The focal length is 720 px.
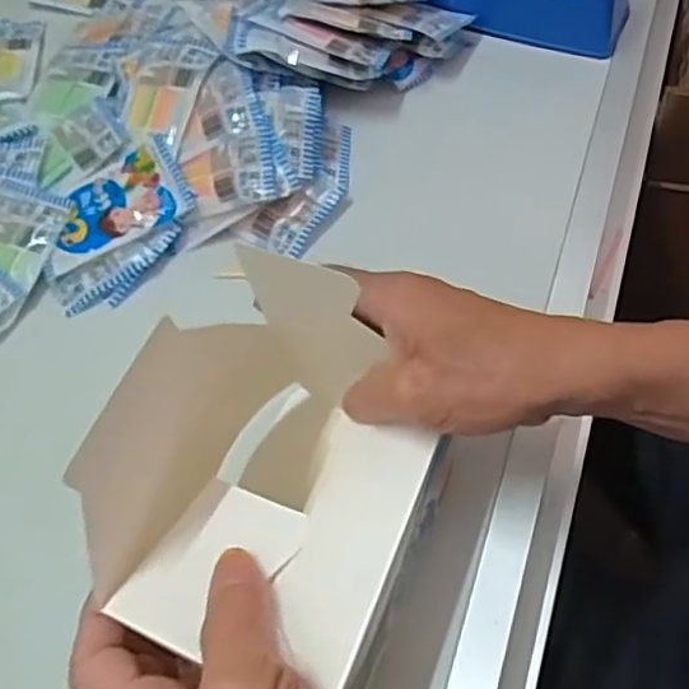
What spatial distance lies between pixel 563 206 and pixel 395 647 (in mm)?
432

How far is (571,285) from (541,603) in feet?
1.227

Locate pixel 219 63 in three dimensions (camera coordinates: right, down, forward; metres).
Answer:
(-0.083, -0.199, 0.512)

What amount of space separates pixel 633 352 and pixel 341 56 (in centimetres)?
32.3

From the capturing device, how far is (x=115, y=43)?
1.919ft

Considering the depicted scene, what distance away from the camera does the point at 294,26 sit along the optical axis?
510 mm

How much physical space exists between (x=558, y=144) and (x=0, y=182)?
429 millimetres

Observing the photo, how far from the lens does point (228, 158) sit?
0.493 metres

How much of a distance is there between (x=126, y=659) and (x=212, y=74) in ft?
1.186

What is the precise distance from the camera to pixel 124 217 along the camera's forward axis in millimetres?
503

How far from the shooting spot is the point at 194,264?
0.577 metres

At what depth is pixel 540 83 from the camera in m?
0.561

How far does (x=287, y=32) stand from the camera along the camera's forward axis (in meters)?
0.503

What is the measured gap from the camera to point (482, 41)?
0.559 m

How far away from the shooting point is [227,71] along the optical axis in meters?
0.508

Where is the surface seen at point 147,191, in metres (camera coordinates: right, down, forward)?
(-0.124, -0.105, 0.504)

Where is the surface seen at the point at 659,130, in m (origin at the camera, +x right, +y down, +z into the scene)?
(0.266, -0.181, 0.554)
